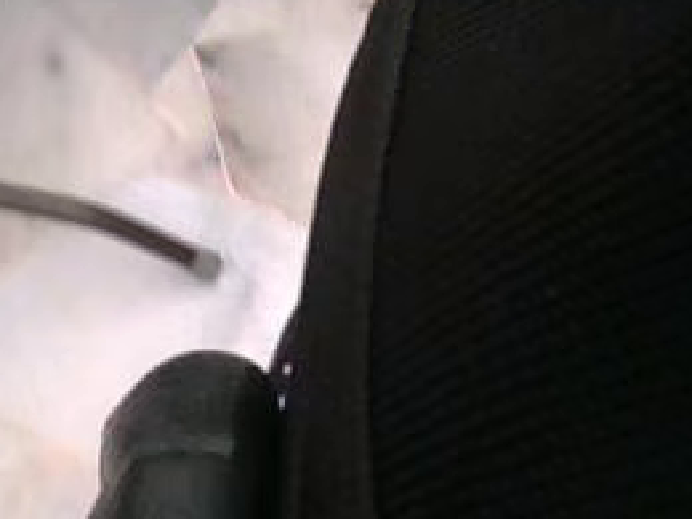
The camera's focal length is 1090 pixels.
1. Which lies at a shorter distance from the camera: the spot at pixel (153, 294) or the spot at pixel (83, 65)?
The spot at pixel (153, 294).
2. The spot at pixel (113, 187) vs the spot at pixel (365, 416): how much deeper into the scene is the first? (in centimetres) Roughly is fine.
92 centimetres.
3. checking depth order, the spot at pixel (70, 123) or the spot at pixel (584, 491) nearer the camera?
The spot at pixel (584, 491).
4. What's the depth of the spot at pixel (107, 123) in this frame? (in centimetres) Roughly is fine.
103 centimetres.
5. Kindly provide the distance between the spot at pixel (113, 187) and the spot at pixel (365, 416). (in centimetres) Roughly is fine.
95 centimetres.
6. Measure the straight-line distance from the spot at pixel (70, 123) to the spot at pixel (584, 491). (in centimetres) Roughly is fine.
102 centimetres.
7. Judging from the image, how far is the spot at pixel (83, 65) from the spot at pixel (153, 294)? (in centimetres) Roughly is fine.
30 centimetres.
